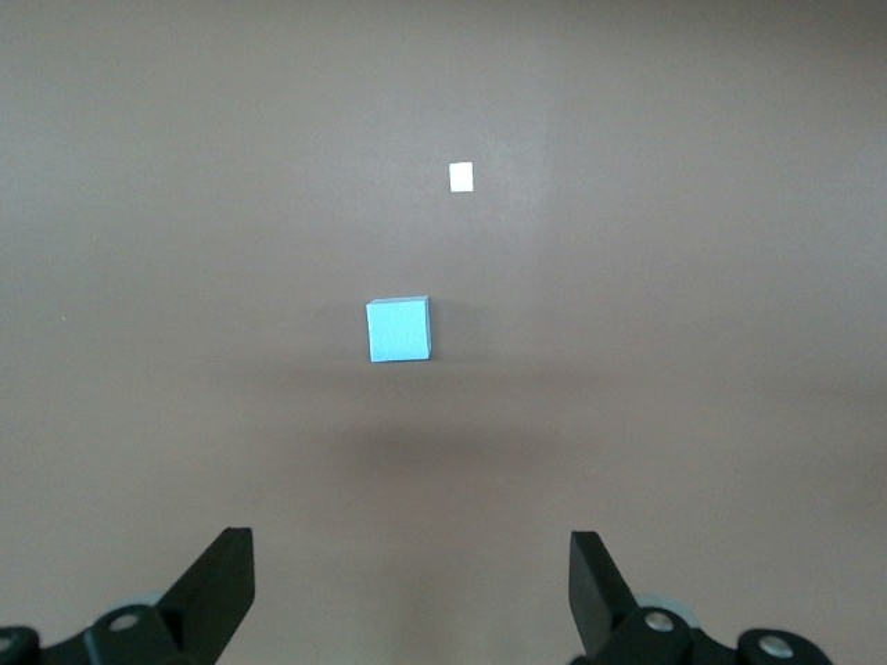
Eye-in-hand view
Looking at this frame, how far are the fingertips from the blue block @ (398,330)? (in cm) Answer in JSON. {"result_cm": 38.9}
